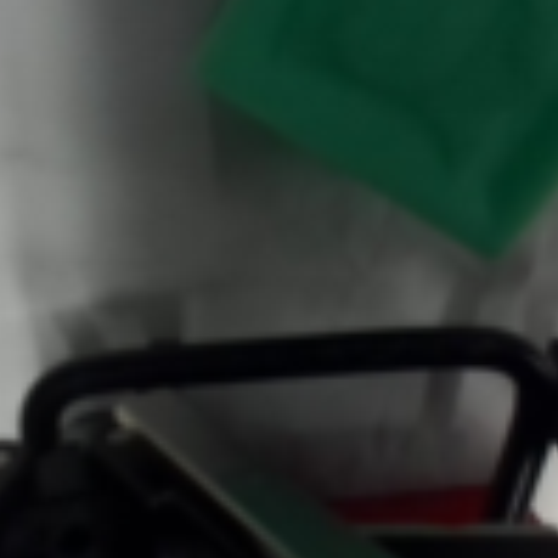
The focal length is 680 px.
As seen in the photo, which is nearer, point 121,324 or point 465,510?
point 121,324

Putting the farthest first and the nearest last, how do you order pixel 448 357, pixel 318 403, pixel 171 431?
1. pixel 318 403
2. pixel 448 357
3. pixel 171 431

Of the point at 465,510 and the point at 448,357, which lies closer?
the point at 448,357

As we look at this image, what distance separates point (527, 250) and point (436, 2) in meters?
0.075

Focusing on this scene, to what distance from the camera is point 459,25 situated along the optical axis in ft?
0.341

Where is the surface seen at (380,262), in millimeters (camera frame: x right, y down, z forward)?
(23, -4, 159)

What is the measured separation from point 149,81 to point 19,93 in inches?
1.06

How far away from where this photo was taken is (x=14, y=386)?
6.45 inches

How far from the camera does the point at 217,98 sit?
0.462 feet

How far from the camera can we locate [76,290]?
15.5 centimetres

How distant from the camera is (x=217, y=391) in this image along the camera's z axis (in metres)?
0.170

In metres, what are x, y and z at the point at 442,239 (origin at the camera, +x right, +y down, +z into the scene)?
(0.037, -0.009, 0.158)

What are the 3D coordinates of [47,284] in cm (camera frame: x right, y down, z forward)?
(-5.3, 0.1, 15.4)

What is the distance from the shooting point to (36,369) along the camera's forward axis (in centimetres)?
16.2

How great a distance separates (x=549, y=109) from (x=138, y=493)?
8.5 cm

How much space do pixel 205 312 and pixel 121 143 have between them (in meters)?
0.044

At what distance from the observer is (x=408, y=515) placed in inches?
7.25

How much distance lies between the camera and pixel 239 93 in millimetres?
107

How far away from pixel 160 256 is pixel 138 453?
60mm

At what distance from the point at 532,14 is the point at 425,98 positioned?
19 mm

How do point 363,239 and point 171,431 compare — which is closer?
point 171,431

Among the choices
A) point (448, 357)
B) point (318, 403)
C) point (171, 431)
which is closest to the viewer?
point (171, 431)

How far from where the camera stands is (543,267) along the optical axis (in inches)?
6.41
